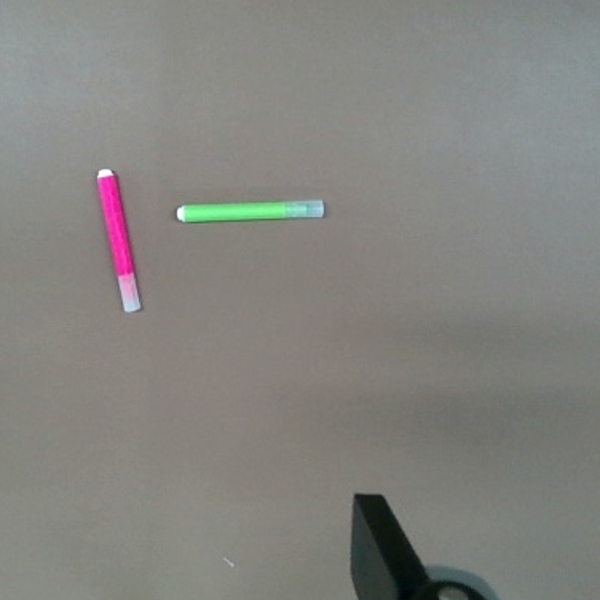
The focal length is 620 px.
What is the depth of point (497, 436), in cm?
60.6
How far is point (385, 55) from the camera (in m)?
0.541
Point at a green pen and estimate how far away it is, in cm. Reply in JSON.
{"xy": [294, 209], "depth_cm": 56.5}
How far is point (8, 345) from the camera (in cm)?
60.2
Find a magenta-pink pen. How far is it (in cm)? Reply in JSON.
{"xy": [106, 177], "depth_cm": 55.8}
